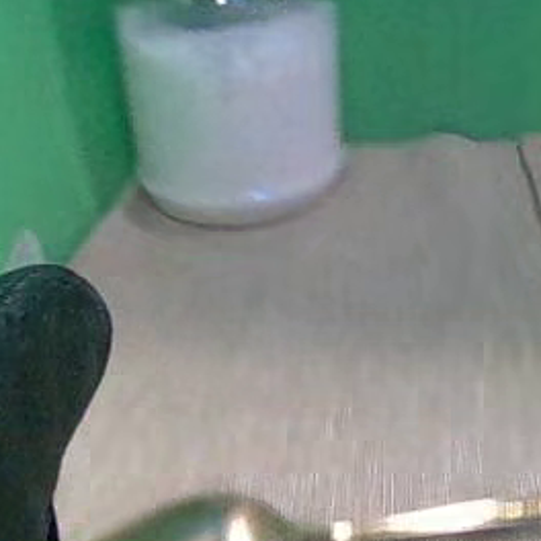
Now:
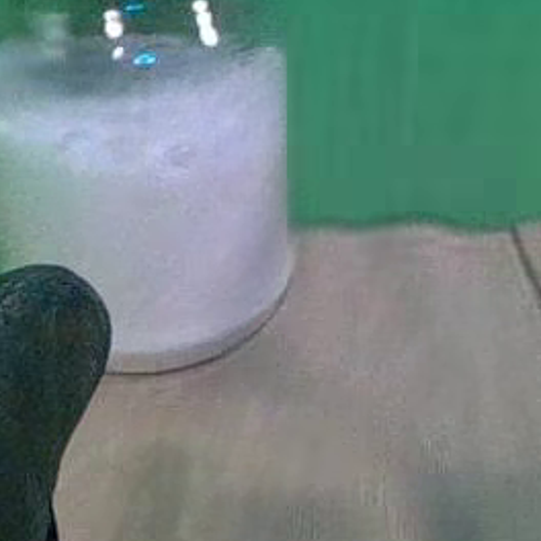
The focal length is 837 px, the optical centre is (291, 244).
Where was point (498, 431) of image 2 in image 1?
[484, 265]
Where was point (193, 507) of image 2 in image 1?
[268, 301]
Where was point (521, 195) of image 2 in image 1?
[521, 116]
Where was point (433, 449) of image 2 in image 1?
[436, 274]
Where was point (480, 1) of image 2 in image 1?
out of view
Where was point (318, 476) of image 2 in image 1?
[354, 287]
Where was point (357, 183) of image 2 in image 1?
[394, 107]
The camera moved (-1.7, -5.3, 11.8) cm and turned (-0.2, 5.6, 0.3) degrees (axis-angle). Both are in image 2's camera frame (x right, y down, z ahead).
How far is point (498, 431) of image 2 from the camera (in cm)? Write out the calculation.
Same point in image 1: (484, 265)
Lens distortion: small
With the camera's turn undone = (484, 265) rotated by (0.2, -5.6, -0.3) degrees = (400, 261)
Disparity in y = 261 - 431 = -170 px
Pixels from centre = 261 - 244 = 17 px
Depth = (focal length * move down - pixels from centre * move ahead) / disparity = (837 * (-5.3) - 17 * 11.8) / (-170) = (-4436.1 - 200.6) / (-170) = -4636.7 / (-170) = 27.3 cm
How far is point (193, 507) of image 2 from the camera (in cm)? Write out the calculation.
Same point in image 1: (268, 301)
Lens distortion: small
With the camera's turn undone = (268, 301) rotated by (0.2, -5.6, -0.3) degrees = (186, 299)
Disparity in y = 299 - 507 = -208 px
Pixels from centre = 299 - 244 = 55 px
Depth = (focal length * move down - pixels from centre * move ahead) / disparity = (837 * (-5.3) - 55 * 11.8) / (-208) = (-4436.1 - 649) / (-208) = -5085.1 / (-208) = 24.4 cm
